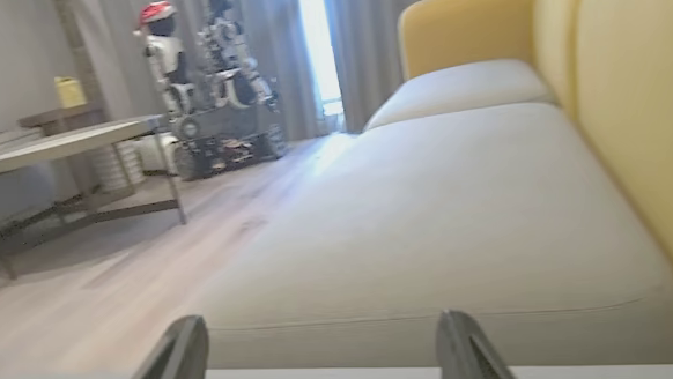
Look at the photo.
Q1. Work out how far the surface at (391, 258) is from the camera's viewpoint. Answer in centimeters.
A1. 67.1 centimeters

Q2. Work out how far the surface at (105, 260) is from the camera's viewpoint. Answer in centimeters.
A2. 216.2 centimeters

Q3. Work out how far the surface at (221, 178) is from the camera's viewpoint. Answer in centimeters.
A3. 326.5 centimeters

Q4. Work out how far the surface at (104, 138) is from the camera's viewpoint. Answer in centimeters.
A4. 226.5 centimeters

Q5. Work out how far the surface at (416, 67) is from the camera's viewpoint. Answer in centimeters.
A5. 293.2 centimeters

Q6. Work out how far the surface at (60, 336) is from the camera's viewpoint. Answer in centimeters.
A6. 154.5 centimeters

